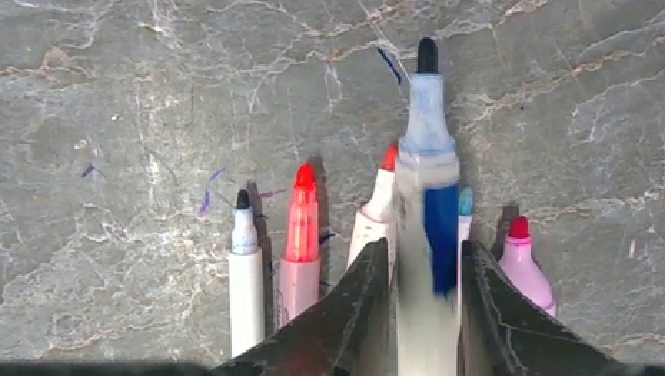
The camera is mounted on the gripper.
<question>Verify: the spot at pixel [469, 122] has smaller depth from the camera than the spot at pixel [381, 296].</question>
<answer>nope</answer>
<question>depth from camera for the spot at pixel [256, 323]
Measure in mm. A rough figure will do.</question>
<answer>~182 mm</answer>
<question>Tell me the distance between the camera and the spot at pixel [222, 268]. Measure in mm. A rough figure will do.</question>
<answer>~182 mm</answer>
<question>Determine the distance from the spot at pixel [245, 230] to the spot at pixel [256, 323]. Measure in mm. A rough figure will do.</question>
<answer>~28 mm</answer>
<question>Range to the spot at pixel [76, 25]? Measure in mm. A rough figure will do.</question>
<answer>~168 mm</answer>
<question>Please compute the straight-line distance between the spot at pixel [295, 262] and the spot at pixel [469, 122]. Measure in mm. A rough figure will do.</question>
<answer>~61 mm</answer>
